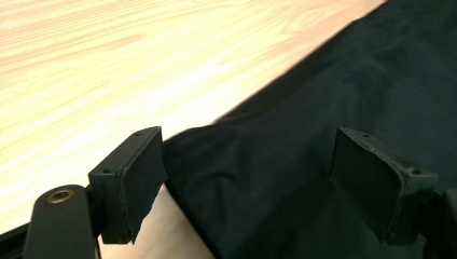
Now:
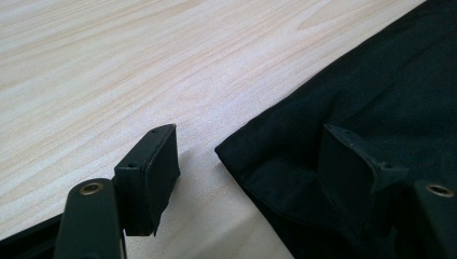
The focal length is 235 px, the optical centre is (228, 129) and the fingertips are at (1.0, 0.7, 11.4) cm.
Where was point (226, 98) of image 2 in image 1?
[158, 119]
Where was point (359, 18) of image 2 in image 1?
[265, 58]
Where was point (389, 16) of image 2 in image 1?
[289, 56]
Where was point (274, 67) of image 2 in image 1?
[198, 94]
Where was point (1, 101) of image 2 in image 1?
out of view
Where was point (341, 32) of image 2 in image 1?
[251, 68]
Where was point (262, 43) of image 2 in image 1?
[190, 74]
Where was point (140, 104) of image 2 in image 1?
[83, 123]
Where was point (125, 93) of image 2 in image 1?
[69, 114]
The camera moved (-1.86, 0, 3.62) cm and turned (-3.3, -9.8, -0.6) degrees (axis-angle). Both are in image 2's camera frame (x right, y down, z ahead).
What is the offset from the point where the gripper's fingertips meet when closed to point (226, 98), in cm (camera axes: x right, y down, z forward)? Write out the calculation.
Same point in image 1: (158, 119)
Lens distortion: small
With the camera's turn undone = (158, 119) rotated by (3.3, 9.8, 0.6) degrees = (200, 105)
Parallax in x = 200 - 226 = -26 px
Pixels from centre = 200 - 228 = -28 px
Depth = (focal length * move right - pixels from centre * move ahead) / parallax = (235 * (-1.86) - (-28) * 3.62) / (-26) = (-437.1 - (-101.36)) / (-26) = -335.74 / (-26) = 12.9 cm
Right of the camera = (x - centre x) * depth / focal length = (226 - 228) * 12.9 / 235 = -0.1 cm
Down from the camera = (y - centre y) * depth / focal length = (98 - 129) * 12.9 / 235 = -1.7 cm
From the fingertips = (right, down, depth) - fingertips = (-0.1, -1.7, 12.9) - (1.0, 0.7, 11.4) = (-1.1, -2.4, 1.5) cm
Is that point where the fingertips would close? no
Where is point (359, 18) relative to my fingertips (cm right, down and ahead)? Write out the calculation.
Same point in image 1: (265, 58)
Lens distortion: small
With the camera's turn undone = (265, 58) rotated by (3.3, 9.8, 0.6) degrees = (310, 40)
Parallax in x = 310 - 359 = -49 px
Pixels from centre = 310 - 228 = 82 px
Depth = (focal length * move right - pixels from centre * move ahead) / parallax = (235 * (-1.86) - 82 * 3.62) / (-49) = (-437.1 - 296.84) / (-49) = -733.94 / (-49) = 15.0 cm
Right of the camera ≈ 8.5 cm
Down from the camera ≈ -7.2 cm
From the fingertips = (right, down, depth) - fingertips = (8.5, -7.2, 15.0) - (1.0, 0.7, 11.4) = (7.5, -7.9, 3.6) cm
Is that point where the fingertips would close? no
